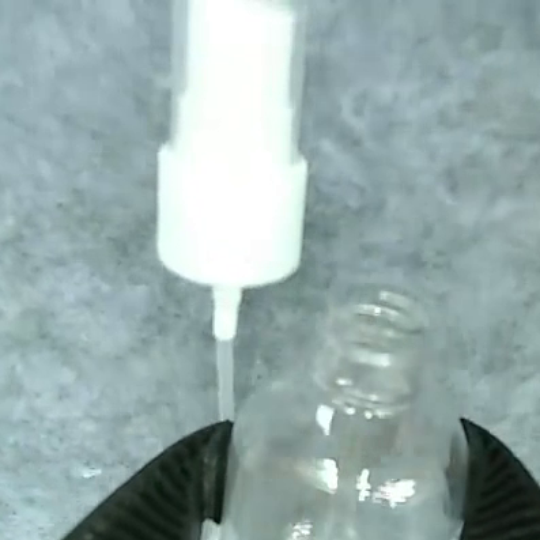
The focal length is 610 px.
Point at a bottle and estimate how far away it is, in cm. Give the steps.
Position in the image: (343, 502)
Edges: (229, 461), (463, 491)
Size in the image = √((463 − 229)² + (491 − 461)²) = 236 px
Physical size ≈ 4.2 cm
Distance from the camera = focal length × physical size / size in the image = 610 × 4.2 / 236 = 10.9 cm
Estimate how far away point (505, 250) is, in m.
0.108
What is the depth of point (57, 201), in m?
0.109
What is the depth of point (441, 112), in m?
0.095
